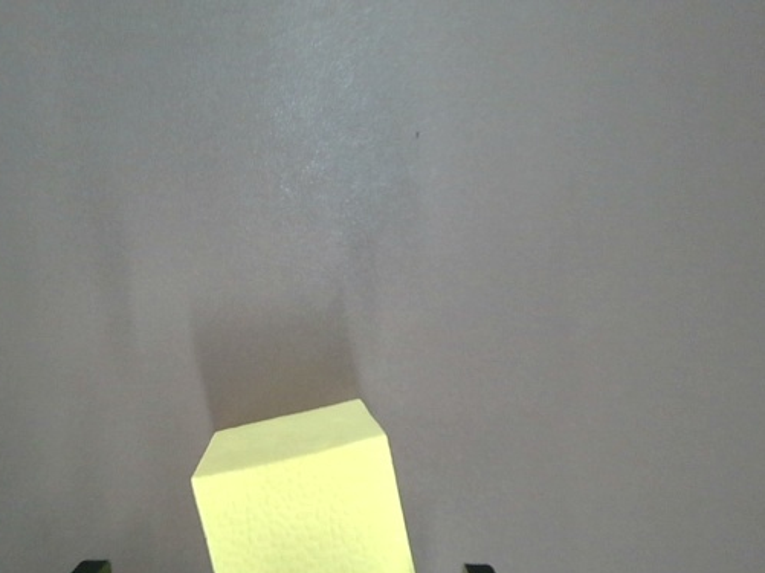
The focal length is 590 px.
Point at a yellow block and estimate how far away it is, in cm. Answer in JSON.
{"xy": [293, 489], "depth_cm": 17.9}
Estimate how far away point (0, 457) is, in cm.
23.2
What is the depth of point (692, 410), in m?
0.251
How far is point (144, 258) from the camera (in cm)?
22.7
